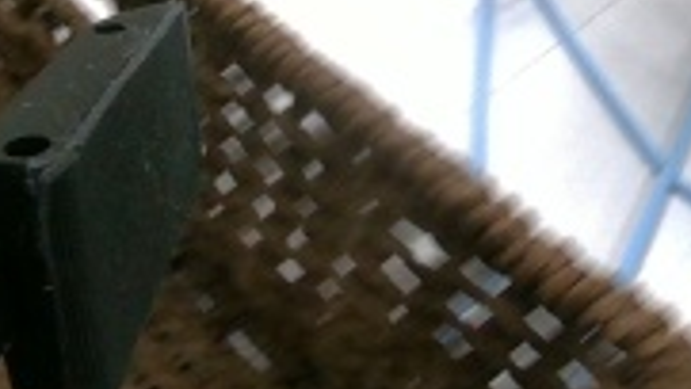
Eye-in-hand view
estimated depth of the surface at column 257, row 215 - 7.5 inches
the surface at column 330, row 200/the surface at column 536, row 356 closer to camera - the surface at column 536, row 356
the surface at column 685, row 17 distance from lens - 13.3 inches
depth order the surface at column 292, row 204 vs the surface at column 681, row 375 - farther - the surface at column 292, row 204
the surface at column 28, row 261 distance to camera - 3.1 inches
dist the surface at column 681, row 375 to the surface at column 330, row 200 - 3.0 inches
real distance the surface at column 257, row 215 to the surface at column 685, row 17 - 9.2 inches
